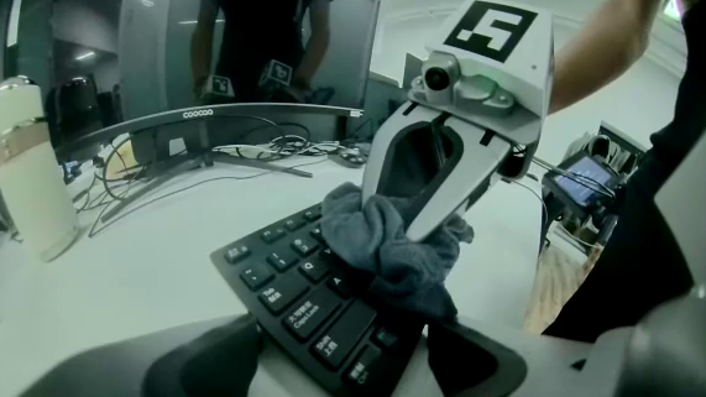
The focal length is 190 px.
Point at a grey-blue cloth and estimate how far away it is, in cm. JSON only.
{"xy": [367, 239], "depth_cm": 10.2}
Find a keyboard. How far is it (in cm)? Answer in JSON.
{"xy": [354, 344], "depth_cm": 8.1}
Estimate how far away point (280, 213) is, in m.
0.21
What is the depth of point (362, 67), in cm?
31.2
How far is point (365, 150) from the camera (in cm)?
51.7
